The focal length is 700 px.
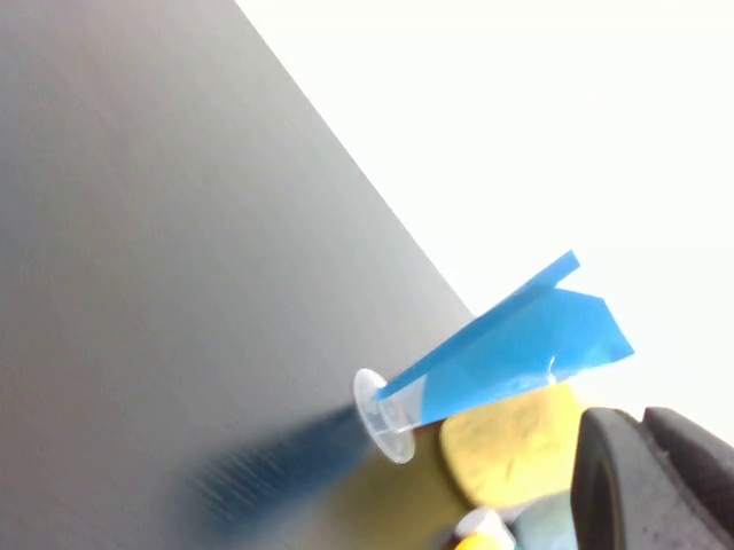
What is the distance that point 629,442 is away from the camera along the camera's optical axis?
0.099 metres

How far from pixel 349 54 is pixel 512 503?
0.361 m

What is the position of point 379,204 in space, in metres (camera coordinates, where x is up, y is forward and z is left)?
(0.068, 0.608, -0.008)

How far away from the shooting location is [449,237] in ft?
2.198

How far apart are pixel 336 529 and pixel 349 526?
0.011 meters

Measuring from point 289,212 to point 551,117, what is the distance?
0.988ft

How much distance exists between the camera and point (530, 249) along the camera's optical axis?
67.7 centimetres

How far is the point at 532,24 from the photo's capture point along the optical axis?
553 millimetres

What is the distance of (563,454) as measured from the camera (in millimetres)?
377

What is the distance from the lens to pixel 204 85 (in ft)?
1.253

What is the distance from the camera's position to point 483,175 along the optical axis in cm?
63.1

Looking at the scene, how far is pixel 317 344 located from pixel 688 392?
0.595 meters

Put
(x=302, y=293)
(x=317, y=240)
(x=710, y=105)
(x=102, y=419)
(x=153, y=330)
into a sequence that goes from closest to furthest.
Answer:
(x=102, y=419) → (x=153, y=330) → (x=302, y=293) → (x=317, y=240) → (x=710, y=105)

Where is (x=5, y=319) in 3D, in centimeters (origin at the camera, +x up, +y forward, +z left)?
(-0.9, 17.7, 9.2)

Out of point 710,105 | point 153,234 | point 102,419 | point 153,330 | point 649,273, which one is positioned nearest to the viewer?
point 102,419

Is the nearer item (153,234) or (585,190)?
(153,234)

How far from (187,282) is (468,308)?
486mm

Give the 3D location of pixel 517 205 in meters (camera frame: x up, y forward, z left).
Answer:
(0.071, 0.649, -0.137)

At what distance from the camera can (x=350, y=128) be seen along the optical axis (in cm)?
59.8

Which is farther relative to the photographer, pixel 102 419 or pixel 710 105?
pixel 710 105

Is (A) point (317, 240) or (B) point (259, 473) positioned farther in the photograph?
(A) point (317, 240)

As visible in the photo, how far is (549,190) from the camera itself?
640 millimetres

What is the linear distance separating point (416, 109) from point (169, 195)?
348 millimetres
